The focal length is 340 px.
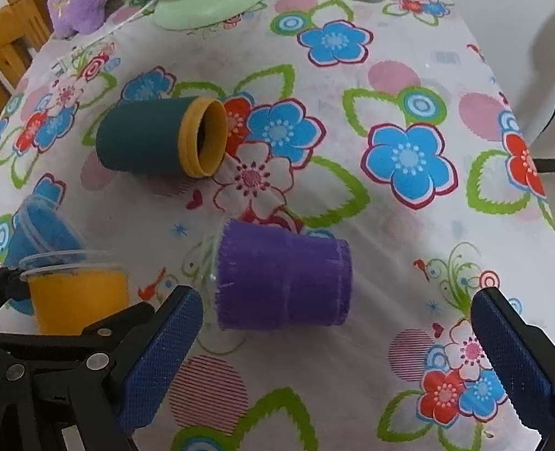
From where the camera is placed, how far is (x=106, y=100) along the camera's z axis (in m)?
0.346

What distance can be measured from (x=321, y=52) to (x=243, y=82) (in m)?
0.091

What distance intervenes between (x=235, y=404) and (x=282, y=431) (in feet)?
0.117

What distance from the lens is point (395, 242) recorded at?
232 mm

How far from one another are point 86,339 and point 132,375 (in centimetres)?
8.0

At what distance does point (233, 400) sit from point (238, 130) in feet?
0.723

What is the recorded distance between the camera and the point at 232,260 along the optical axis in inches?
6.67

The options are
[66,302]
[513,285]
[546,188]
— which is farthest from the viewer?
[546,188]

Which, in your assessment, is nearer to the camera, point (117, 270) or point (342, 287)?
point (342, 287)

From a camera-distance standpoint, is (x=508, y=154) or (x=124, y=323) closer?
(x=124, y=323)

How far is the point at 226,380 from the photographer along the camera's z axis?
0.692 feet

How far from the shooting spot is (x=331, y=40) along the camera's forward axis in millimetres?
333

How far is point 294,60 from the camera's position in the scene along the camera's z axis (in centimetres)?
32.5

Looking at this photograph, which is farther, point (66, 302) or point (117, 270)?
point (117, 270)

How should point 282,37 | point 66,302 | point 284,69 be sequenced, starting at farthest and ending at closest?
1. point 282,37
2. point 284,69
3. point 66,302

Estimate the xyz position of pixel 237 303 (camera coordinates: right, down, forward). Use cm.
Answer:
(-2.1, 4.0, 16.9)

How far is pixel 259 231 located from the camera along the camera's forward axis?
18.7cm

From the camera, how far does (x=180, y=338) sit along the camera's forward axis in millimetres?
104

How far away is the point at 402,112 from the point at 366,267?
5.93 inches

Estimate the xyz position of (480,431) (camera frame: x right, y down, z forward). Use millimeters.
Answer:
(129, 146, 167)

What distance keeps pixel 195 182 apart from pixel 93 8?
41.0cm

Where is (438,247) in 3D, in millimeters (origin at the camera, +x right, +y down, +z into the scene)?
(116, 18, 225)

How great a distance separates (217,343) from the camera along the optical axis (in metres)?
0.222
